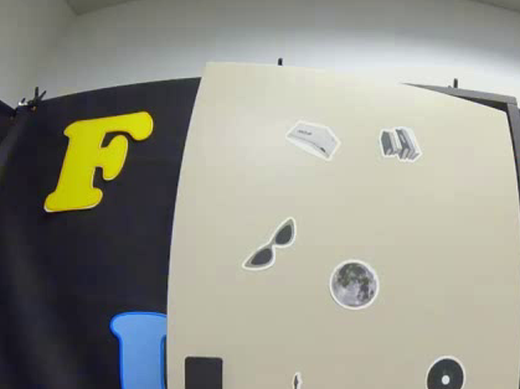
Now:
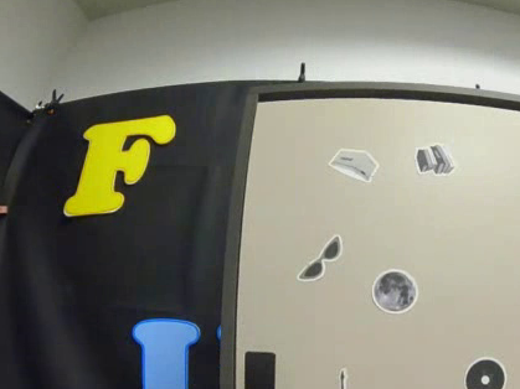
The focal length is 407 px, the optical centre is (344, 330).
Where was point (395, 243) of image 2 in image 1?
[355, 232]
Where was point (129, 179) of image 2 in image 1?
[108, 175]
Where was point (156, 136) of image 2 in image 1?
[135, 133]
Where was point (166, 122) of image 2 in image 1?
[144, 118]
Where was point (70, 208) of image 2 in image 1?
[50, 204]
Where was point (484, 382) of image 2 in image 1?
[444, 382]
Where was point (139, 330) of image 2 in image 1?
[117, 323]
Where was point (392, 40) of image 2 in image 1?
[374, 34]
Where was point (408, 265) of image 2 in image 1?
[369, 256]
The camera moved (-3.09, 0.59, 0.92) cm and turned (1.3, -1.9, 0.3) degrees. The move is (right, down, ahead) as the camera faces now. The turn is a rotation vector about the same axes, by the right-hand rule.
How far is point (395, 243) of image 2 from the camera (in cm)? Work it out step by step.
Match in image 1: (355, 232)
Lens distortion: too large to triangulate
Estimated depth ≈ 40.4 cm
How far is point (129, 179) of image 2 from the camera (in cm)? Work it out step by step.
Match in image 1: (108, 175)
Lens distortion: too large to triangulate
Estimated depth ≈ 82.6 cm
